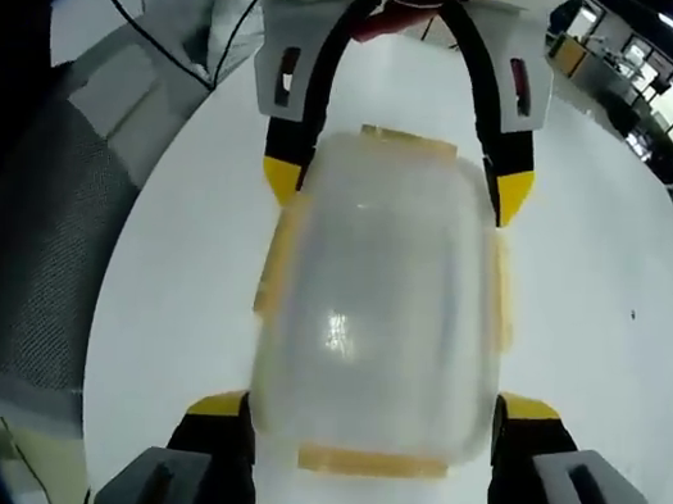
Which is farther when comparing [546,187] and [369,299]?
[546,187]

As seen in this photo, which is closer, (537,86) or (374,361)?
(537,86)

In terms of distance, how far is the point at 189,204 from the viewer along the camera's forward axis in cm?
21.7

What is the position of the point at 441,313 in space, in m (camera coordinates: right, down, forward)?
(0.054, 0.031, 0.129)

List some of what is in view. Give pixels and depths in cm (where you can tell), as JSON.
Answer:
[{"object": "grey chair", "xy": [42, 246]}, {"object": "container", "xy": [377, 310], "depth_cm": 13.2}]

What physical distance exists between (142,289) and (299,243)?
151 mm

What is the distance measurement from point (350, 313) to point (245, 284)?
92 mm

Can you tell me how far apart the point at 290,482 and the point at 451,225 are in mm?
196

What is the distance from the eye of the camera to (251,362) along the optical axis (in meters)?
0.165

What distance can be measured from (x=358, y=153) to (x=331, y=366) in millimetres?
130

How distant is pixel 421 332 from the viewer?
0.126 m

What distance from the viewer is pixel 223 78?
32.5cm

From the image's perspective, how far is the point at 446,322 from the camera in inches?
5.01

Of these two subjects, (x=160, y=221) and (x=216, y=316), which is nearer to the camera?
(x=216, y=316)

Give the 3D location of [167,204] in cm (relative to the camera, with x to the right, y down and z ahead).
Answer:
(-16.0, -4.7, 21.8)

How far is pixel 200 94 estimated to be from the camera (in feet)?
0.962

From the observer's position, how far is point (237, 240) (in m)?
0.202

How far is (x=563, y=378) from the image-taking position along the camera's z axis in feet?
0.508
